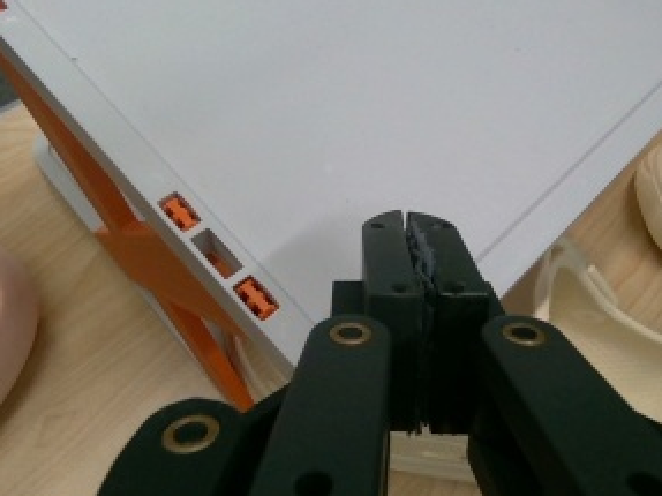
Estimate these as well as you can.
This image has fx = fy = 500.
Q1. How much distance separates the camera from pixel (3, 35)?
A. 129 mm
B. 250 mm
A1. A

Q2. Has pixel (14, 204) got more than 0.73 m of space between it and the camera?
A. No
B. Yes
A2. A

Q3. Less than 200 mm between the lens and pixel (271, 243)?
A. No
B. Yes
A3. B

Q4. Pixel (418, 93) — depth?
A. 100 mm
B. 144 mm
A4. B

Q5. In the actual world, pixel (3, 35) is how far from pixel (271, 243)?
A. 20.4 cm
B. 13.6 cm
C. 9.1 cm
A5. C

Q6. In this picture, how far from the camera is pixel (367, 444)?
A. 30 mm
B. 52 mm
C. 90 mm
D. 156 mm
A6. B

